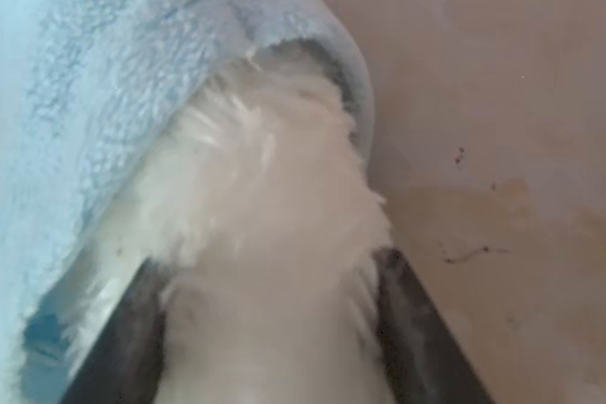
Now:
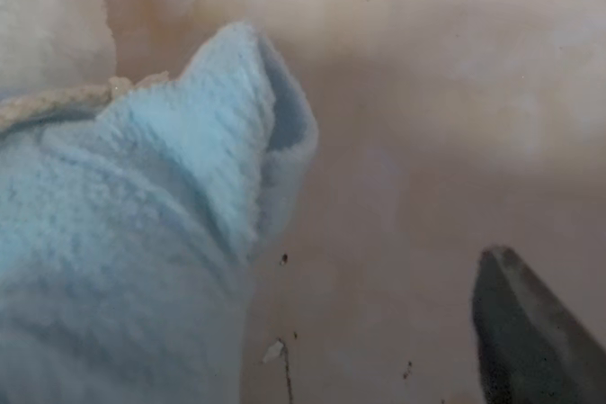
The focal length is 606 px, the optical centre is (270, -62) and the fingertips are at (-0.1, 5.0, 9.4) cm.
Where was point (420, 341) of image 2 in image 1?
[472, 129]
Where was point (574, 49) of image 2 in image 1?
out of view
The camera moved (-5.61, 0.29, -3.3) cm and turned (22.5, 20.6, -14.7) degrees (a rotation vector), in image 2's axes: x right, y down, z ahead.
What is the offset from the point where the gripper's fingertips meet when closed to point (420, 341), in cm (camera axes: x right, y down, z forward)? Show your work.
In image 1: (472, 129)
Lens distortion: small
Without the rotation = (472, 129) rotated by (-22.5, -20.6, 14.7) degrees = (167, 458)
Shift in x = 167 - 420 = -253 px
Pixels from centre = 167 - 270 = -103 px
Depth = (focal length * move right - pixels from centre * move ahead) / shift = (606 * (-5.61) - (-103) * (-3.3)) / (-253) = (-3399.66 - 339.9) / (-253) = -3739.56 / (-253) = 14.8 cm
Right of the camera: about 3.7 cm
Down from the camera: about 9.2 cm
From the fingertips = (right, down, depth) - fingertips = (3.7, 9.2, 14.8) - (-0.1, 5.0, 9.4) = (3.8, 4.2, 5.4) cm
Between the fingers? no
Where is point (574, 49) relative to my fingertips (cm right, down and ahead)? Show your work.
In image 1: out of view, so can't triangulate
Depth: about 17.2 cm
Right of the camera: about 8.7 cm
Down from the camera: about 3.0 cm
From the fingertips = (right, down, depth) - fingertips = (8.7, 3.0, 17.2) - (-0.1, 5.0, 9.4) = (8.8, -2.0, 7.8) cm
Between the fingers? no
